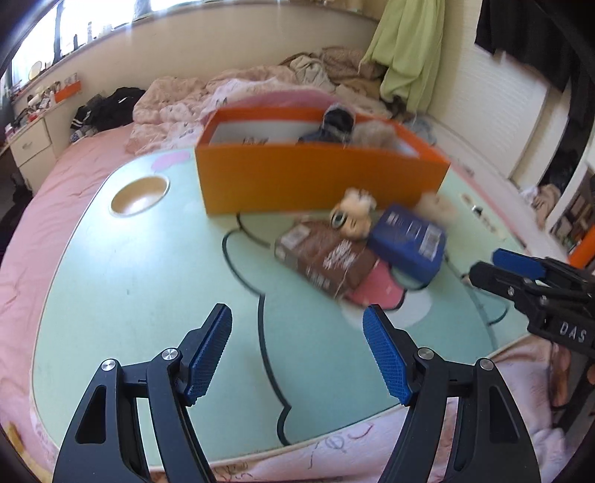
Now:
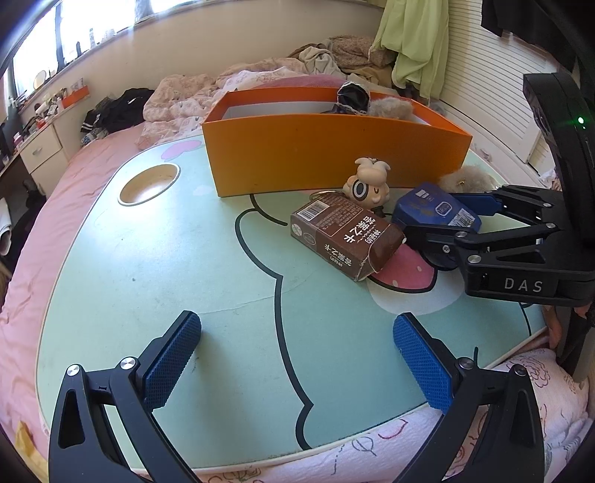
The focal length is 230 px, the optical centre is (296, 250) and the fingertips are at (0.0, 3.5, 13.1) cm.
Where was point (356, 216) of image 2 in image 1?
[334, 242]
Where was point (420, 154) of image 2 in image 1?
[398, 181]
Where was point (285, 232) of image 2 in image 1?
[269, 254]
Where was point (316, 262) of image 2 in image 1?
[297, 283]
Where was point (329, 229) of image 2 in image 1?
[310, 254]
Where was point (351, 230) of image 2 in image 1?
[330, 256]
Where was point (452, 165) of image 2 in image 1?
[428, 192]
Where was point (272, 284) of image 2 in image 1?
[256, 302]
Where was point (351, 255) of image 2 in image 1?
[329, 277]
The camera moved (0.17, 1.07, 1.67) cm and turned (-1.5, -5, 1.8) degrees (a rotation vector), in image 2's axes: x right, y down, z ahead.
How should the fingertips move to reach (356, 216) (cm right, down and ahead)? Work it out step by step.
Match in image 1: (334, 242)
Lens distortion: too large to triangulate
Estimated depth ≈ 14.0 cm
Right of the camera ≈ 3.8 cm
Down from the camera ≈ -2.1 cm
From the fingertips = (right, down, depth) − fingertips = (3.8, -2.1, 14.0) − (0.0, 3.5, 13.1) = (3.8, -5.6, 0.9) cm
Would closing now pinch that exact spot? no
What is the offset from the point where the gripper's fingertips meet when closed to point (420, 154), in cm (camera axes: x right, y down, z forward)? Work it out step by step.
Match in image 1: (398, 181)
Lens distortion: too large to triangulate
Estimated depth ≈ 16.6 cm
Right of the camera ≈ 10.9 cm
Down from the camera ≈ -8.4 cm
From the fingertips = (right, down, depth) − fingertips = (10.9, -8.4, 16.6) − (0.0, 3.5, 13.1) = (10.9, -11.9, 3.5) cm
Would closing now pinch that exact spot? no
